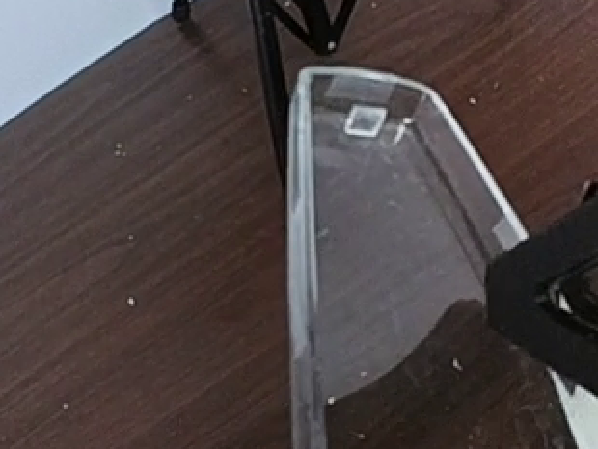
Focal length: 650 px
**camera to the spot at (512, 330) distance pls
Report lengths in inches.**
Close to 5.0in.

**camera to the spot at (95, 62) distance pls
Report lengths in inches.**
Around 23.6in.

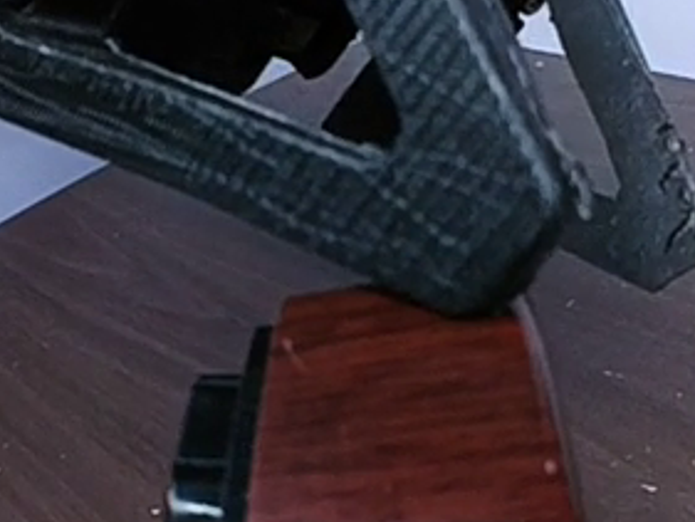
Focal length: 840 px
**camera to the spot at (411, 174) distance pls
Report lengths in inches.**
Close to 2.8in.

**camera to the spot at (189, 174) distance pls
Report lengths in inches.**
Around 3.2in.

